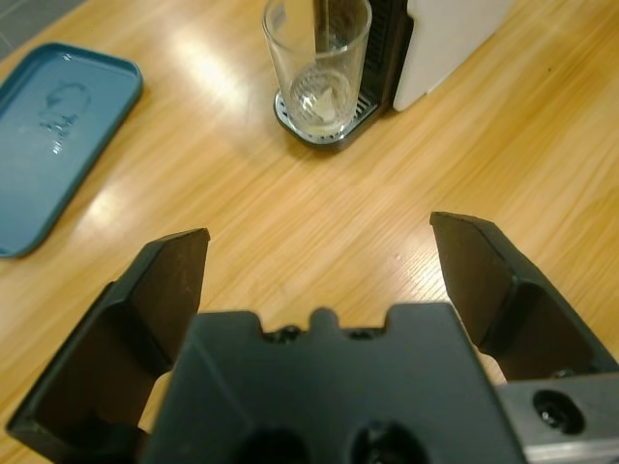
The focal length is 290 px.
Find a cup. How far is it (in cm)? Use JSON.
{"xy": [316, 38], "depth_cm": 23.8}
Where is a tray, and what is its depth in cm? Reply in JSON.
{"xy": [68, 96], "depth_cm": 31.3}
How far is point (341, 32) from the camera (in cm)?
22.7
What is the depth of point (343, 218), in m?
0.266
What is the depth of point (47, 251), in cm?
26.6
